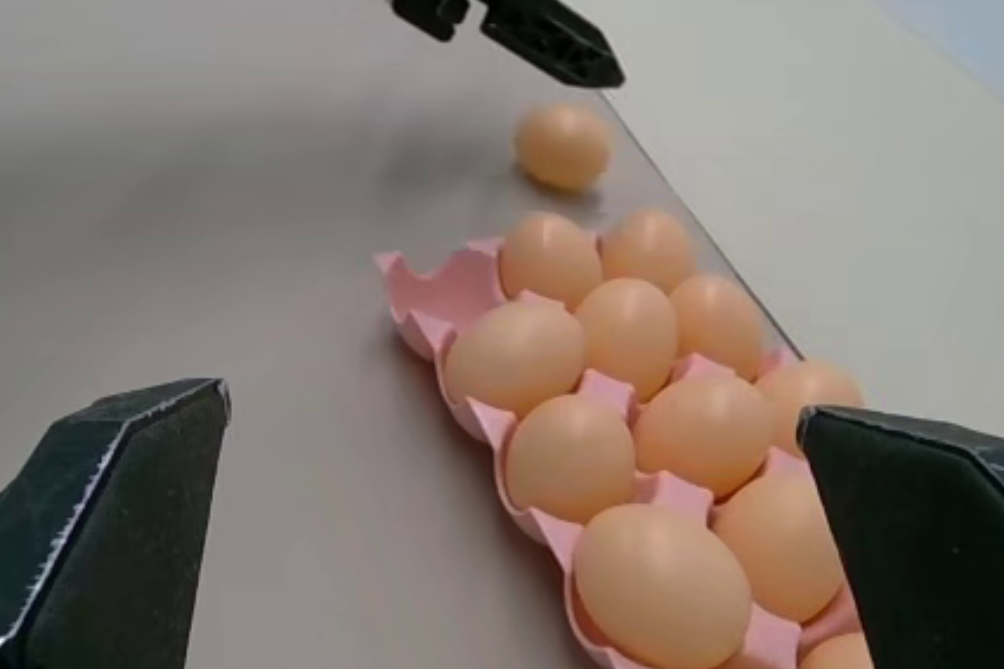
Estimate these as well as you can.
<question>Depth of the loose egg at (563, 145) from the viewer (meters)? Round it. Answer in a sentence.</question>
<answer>In this image, the depth of the loose egg at (563, 145) is roughly 0.46 meters.</answer>
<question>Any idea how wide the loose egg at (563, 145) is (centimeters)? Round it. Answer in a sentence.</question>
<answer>The loose egg at (563, 145) measures 5 centimeters across.</answer>
